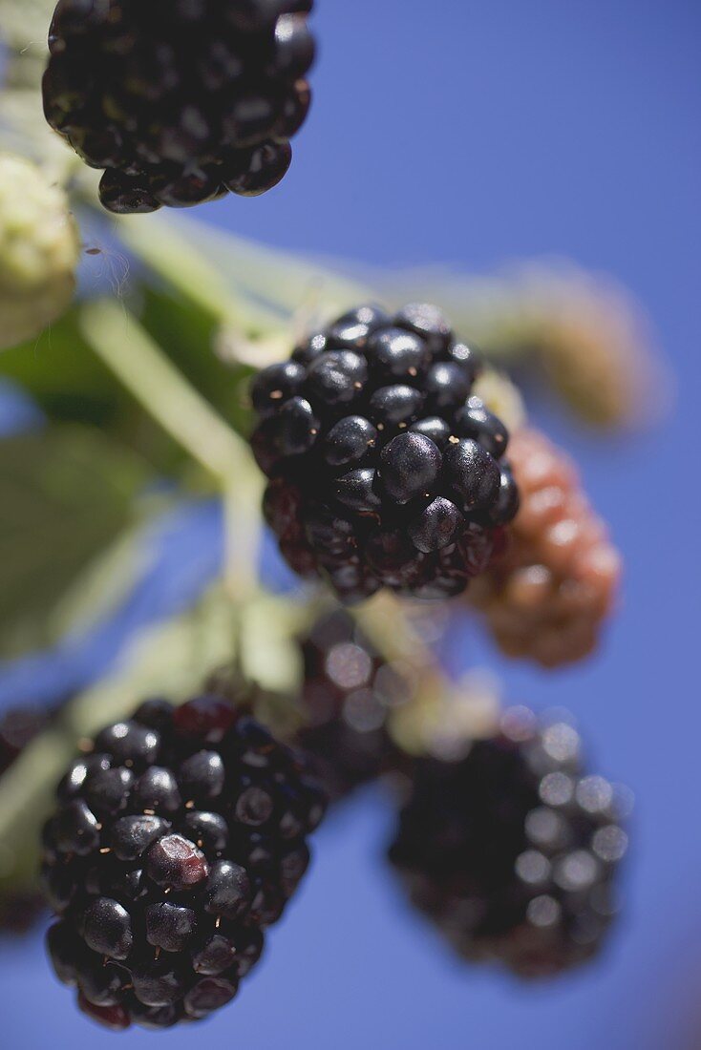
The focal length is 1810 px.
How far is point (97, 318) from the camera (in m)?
0.17
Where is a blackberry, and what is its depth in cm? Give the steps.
Position in the image: (175, 860)
Edge pixels: (105, 1024), (234, 712)
Size in pixels = √((234 - 105)² + (1024 - 712)²) = 338 px
True size ≈ 2.4 cm
Depth = focal length · true size / size in pixels = 1810 · 2.4 / 338 = 12.9 cm
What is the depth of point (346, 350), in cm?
12.9
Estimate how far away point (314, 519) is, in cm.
12.6
